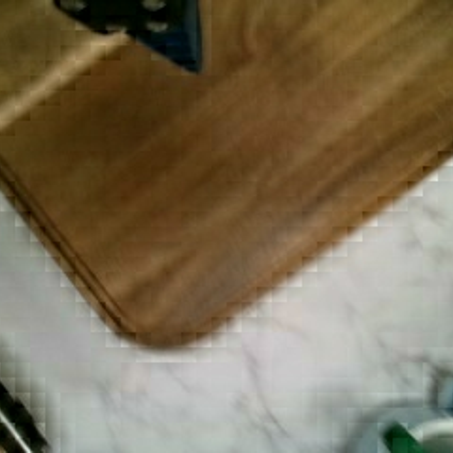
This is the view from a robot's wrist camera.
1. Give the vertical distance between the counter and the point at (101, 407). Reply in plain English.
Measured up from the counter, the point at (101, 407) is at 0mm.
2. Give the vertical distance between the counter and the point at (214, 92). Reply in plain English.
Measured up from the counter, the point at (214, 92) is at 15mm.
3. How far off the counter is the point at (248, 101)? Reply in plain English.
Relative to the counter, the height of the point at (248, 101) is 15mm.
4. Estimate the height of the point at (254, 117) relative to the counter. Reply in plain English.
Relative to the counter, the height of the point at (254, 117) is 16mm.
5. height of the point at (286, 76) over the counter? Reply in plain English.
The point at (286, 76) is 15mm above the counter.
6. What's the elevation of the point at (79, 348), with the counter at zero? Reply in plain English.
Relative to the counter, the height of the point at (79, 348) is 0mm.
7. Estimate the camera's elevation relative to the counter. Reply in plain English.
The camera is 440mm above the counter.
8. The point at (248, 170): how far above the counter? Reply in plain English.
Measured up from the counter, the point at (248, 170) is at 15mm.
